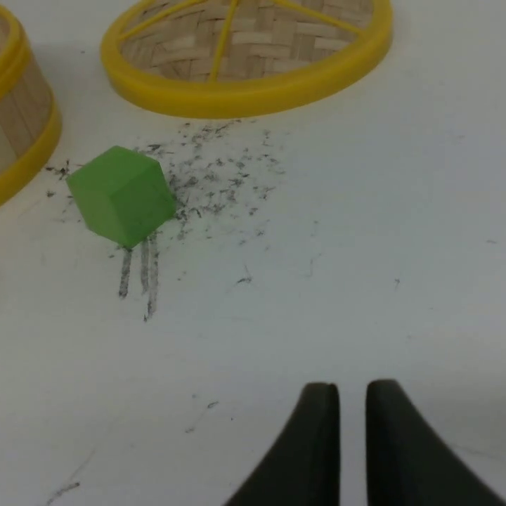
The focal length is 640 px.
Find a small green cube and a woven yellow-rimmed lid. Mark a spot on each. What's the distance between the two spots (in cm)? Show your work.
Small green cube: at (124, 197), depth ≈ 32.0 cm
Woven yellow-rimmed lid: at (208, 58), depth ≈ 43.1 cm
Difference across the image ≈ 10.8 cm
Depth difference = 43.1 − 32.0 = 11.1 cm
Distance = √(difference across the image² + depth difference²) = √(10.8² + 11.1²) = 15.5 cm
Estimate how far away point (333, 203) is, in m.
0.347
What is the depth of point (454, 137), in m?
0.379
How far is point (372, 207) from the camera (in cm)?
34.1
